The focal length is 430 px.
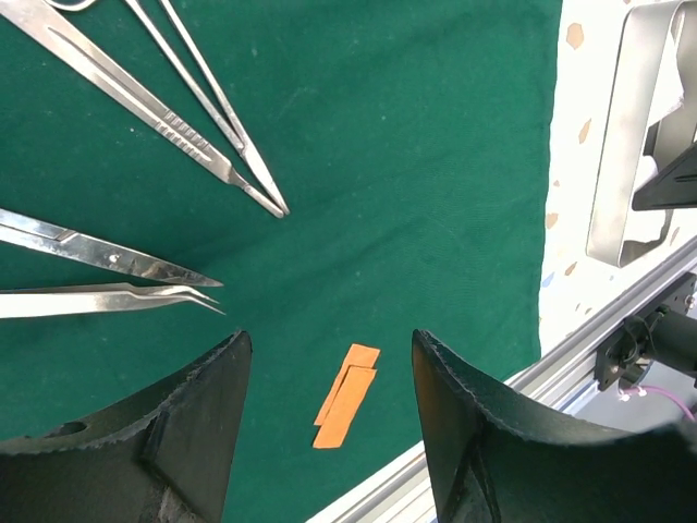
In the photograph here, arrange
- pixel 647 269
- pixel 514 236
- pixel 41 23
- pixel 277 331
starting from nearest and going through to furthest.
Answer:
1. pixel 41 23
2. pixel 277 331
3. pixel 514 236
4. pixel 647 269

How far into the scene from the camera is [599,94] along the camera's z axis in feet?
1.018

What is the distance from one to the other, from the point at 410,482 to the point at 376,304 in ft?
0.615

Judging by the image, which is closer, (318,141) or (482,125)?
(318,141)

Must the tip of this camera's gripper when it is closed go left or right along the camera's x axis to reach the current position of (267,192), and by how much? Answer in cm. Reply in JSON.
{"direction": "left", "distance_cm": 3.2}

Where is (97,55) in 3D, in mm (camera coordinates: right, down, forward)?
(-87, -71, 141)

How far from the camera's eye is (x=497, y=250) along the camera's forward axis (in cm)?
29.9

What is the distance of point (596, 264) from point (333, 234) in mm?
300

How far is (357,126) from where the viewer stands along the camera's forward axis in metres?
0.205

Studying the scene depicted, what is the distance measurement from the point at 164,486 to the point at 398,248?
7.36 inches

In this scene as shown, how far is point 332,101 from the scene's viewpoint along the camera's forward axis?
19.3 centimetres

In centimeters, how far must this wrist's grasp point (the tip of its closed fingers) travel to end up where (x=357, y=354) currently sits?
11.5

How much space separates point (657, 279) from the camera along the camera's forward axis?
1.633ft

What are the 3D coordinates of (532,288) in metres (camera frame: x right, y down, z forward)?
(0.142, 0.019, 0.340)

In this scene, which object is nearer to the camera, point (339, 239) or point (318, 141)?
point (318, 141)

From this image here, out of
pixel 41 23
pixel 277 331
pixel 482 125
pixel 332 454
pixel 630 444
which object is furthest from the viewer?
pixel 332 454

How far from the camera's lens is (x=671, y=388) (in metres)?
0.638

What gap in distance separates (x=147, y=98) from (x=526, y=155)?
0.229 meters

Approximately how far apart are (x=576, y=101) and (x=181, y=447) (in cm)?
32.4

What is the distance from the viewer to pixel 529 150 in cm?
28.1

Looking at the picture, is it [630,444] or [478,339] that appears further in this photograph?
[478,339]

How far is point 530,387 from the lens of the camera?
16.25 inches

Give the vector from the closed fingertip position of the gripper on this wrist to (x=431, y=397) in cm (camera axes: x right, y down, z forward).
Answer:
(2.9, 1.2, -3.3)

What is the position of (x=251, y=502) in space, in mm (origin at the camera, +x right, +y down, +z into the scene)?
(-63, 142, 252)

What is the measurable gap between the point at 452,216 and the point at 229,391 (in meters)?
0.185

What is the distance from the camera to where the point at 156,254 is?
17.4 cm

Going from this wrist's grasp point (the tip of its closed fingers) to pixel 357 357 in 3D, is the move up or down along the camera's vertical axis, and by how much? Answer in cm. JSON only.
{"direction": "down", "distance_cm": 3.2}
